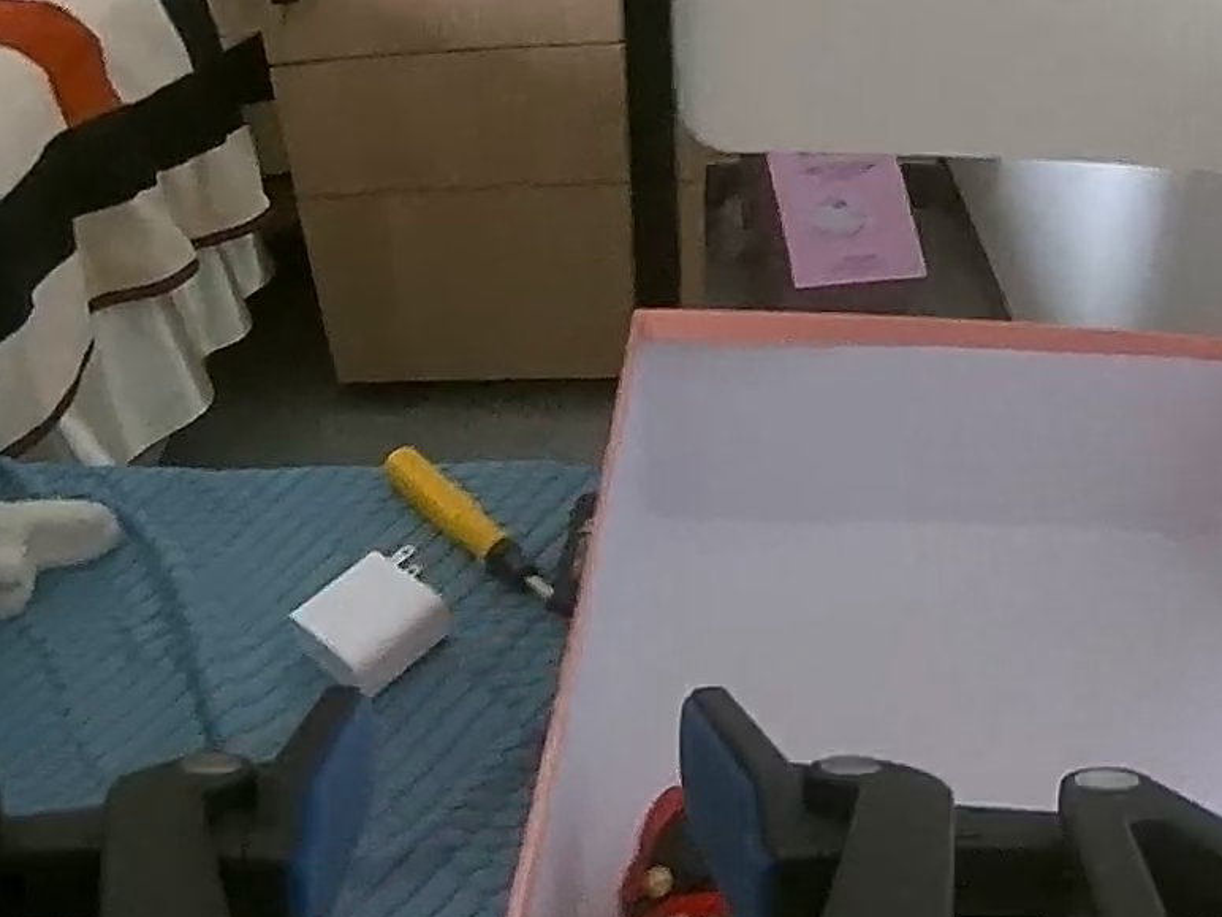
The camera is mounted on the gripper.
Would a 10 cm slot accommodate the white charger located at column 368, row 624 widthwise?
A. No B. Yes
B
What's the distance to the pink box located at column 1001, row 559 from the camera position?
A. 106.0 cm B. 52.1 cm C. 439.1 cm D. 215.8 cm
B
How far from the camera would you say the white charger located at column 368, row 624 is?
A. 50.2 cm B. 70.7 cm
A
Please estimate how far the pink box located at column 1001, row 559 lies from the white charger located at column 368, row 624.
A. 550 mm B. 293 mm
B
